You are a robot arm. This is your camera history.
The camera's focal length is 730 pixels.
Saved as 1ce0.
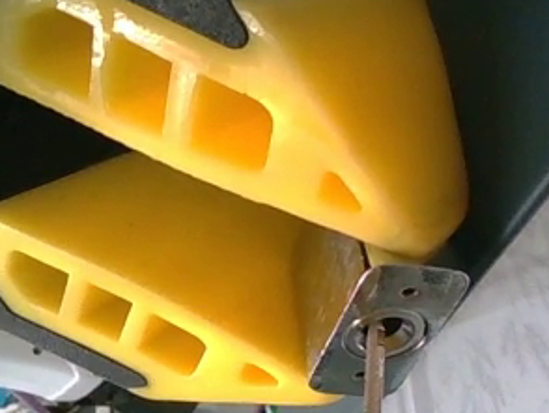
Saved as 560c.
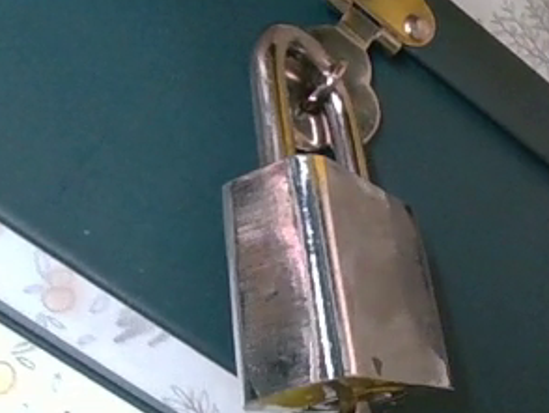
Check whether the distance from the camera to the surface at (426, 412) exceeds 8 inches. No
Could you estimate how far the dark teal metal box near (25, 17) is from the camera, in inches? ~4.2 inches
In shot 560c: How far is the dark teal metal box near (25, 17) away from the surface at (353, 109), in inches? ~2.0 inches
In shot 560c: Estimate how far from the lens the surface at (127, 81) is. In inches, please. ~4.2 inches
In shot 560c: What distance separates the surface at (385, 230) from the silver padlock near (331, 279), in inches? ~0.6 inches
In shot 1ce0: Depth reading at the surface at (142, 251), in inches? ~4.6 inches
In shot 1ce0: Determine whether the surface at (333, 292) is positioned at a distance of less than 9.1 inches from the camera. Yes
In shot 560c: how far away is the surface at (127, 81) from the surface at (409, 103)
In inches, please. ~1.8 inches
